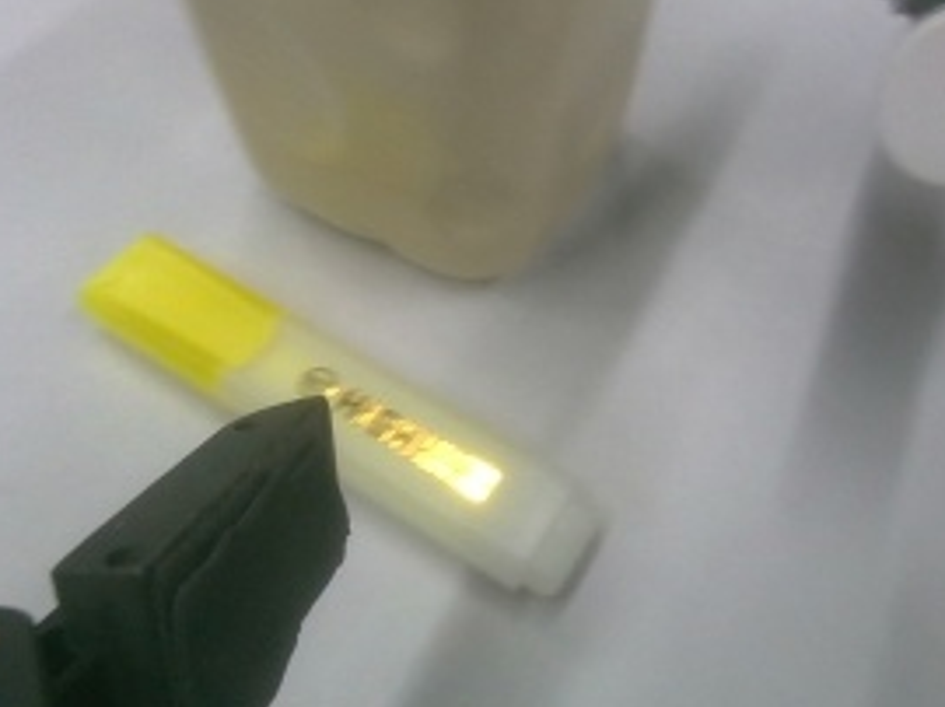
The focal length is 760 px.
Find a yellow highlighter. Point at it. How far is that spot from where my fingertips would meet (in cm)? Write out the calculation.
Where the fingertips would meet: pixel (649, 435), depth ≈ 11.4 cm
Yellow highlighter: pixel (456, 484), depth ≈ 15.0 cm
Ahead = object depth − fingertip depth = 15.0 − 11.4 = 3.6 cm
Right of the fingertips ≈ -3.5 cm
Down from the fingertips ≈ 1.2 cm
Distance = √(ahead² + right² + down²) = √(3.6² + (-3.5)² + 1.2²) = 5.2 cm
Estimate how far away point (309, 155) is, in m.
0.163
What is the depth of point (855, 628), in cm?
16.4
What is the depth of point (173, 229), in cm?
18.7
